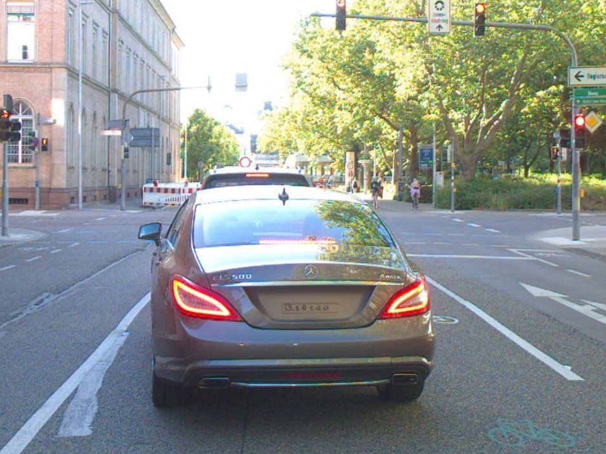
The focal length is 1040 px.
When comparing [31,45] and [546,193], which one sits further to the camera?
[546,193]

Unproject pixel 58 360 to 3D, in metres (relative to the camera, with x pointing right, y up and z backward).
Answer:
(-2.08, -1.08, -8.87)

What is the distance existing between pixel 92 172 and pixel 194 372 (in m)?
46.5

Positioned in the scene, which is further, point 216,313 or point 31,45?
point 31,45

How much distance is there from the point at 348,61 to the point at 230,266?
6127 cm

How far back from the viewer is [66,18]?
145 feet

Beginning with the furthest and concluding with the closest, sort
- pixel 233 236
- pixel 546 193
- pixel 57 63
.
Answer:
pixel 546 193 → pixel 57 63 → pixel 233 236

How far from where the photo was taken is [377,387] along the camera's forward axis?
291 inches

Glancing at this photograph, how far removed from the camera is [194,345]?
606 centimetres

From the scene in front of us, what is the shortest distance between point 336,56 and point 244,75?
25.3 meters

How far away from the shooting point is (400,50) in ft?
183

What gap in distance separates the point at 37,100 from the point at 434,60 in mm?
21224

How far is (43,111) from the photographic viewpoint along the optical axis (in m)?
44.3

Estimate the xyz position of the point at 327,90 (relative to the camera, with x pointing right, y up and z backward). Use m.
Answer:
(1.70, 9.34, -73.86)

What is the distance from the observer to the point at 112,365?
857cm

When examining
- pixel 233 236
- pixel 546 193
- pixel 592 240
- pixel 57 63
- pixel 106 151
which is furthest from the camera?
pixel 106 151

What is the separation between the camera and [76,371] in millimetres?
8418

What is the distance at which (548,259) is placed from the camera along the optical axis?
68.5 ft

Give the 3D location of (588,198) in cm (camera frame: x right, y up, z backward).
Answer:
(1339, 129, -4870)

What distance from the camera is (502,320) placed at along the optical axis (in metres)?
11.4

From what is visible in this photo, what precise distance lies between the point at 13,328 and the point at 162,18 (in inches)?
2781

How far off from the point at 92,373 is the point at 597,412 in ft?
12.6

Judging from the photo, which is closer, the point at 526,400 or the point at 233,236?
the point at 233,236
